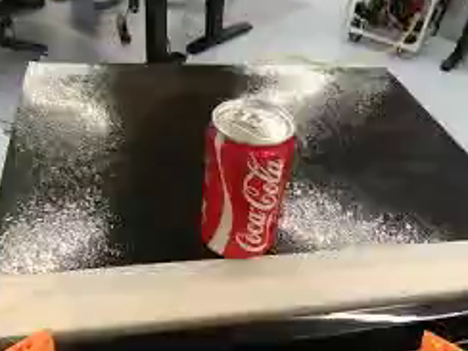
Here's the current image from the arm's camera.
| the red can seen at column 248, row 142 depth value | 0.278 m |
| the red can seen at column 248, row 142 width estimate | 0.054 m |
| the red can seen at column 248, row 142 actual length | 0.114 m |
